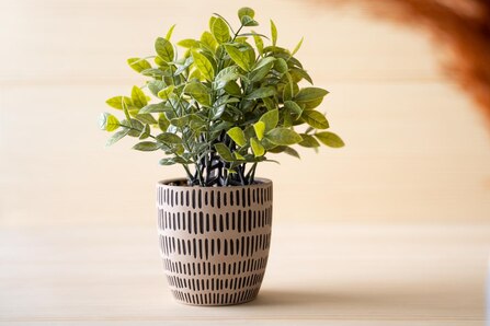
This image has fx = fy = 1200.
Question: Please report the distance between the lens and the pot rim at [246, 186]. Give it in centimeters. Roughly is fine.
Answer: approximately 94 cm

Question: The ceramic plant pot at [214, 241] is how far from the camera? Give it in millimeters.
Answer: approximately 932 mm

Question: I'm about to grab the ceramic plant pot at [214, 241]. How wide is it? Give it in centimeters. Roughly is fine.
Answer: approximately 9 cm

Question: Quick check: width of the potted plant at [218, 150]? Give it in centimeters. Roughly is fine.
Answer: approximately 18 cm

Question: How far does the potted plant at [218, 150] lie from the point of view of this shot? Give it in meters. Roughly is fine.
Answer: approximately 0.92 m

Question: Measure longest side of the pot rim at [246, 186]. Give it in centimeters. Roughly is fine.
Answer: approximately 9 cm

